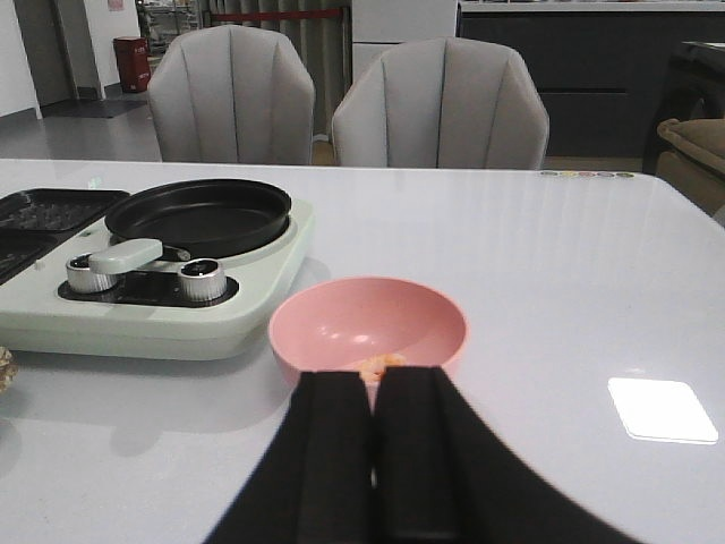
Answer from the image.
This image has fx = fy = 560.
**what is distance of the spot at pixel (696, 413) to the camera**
14.8in

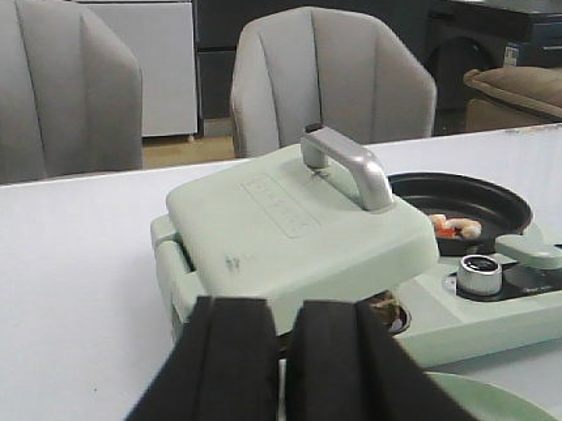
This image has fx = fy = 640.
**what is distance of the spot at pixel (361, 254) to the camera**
17.1in

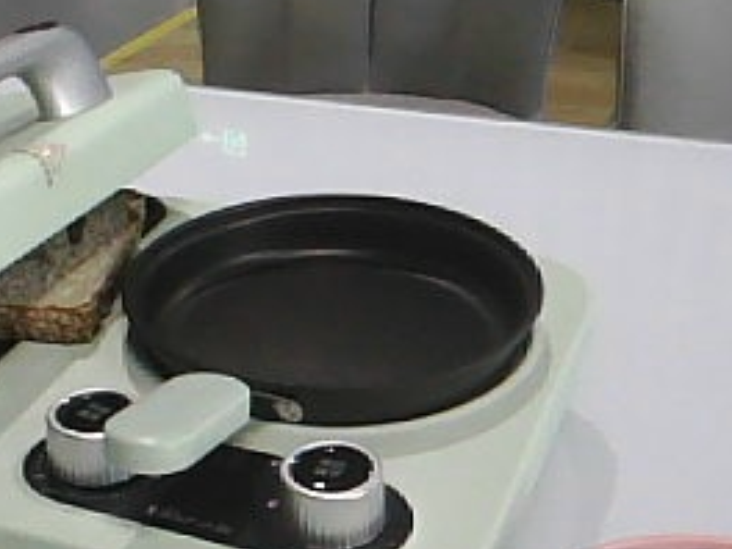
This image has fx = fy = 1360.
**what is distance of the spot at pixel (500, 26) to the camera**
68.9in

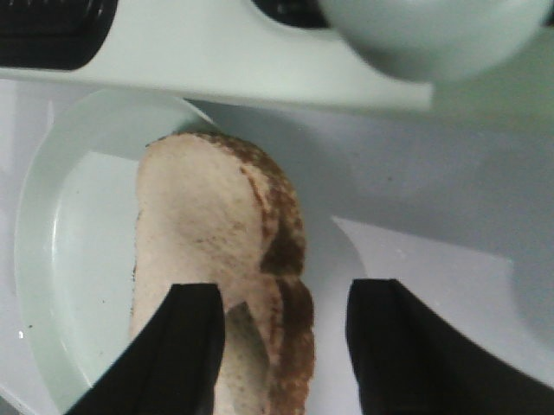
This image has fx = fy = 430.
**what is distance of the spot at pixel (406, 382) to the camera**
3.1in

